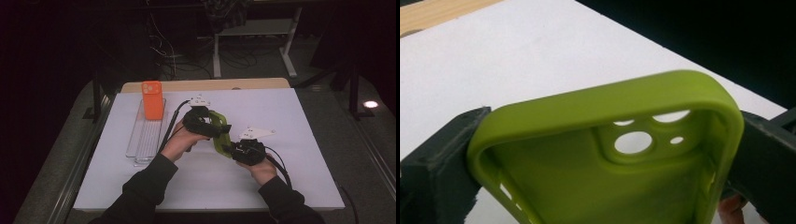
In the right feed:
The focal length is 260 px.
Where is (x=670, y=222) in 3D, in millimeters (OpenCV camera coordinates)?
(32, 49, 119)

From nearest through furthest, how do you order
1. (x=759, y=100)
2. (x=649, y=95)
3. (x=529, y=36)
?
(x=649, y=95) → (x=529, y=36) → (x=759, y=100)

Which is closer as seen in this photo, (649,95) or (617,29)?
(649,95)

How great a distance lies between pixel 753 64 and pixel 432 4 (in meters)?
0.812

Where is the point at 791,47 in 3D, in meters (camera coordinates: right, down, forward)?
(0.502, -0.167, 0.690)

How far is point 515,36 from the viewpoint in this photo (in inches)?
13.67

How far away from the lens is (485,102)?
263 mm

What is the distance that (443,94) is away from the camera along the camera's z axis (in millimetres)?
256

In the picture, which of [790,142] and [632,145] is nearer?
[790,142]

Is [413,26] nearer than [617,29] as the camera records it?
Yes

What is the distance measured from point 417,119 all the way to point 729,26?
82.4 cm

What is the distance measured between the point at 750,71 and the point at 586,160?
84.3 centimetres

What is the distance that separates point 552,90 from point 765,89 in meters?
0.718

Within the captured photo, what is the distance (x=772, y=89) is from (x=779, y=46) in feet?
0.400

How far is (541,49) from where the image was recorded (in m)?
0.343

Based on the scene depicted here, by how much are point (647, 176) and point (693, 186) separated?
21 mm

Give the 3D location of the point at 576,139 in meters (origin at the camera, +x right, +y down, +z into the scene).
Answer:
(-0.007, 0.008, 0.079)

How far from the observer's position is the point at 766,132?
7.4 cm

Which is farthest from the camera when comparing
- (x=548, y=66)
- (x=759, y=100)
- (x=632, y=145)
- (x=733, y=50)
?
(x=733, y=50)

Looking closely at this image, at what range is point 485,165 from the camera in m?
0.075

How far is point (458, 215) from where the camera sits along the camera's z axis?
2.77 inches

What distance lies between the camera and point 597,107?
6.6 cm

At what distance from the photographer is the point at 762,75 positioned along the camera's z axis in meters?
0.764
